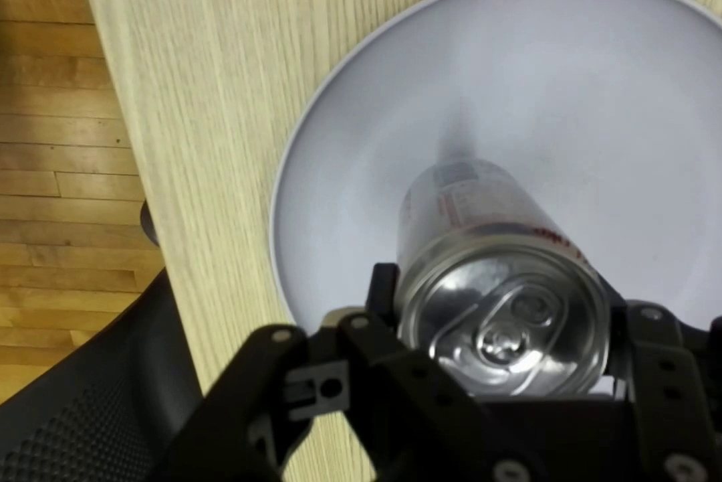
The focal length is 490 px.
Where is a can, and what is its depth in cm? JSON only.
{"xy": [502, 306], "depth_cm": 13.5}
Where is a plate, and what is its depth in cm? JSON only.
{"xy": [609, 94], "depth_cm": 23.2}
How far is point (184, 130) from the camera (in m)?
0.25
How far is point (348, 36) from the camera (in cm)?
22.9
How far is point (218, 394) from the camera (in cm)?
9.5
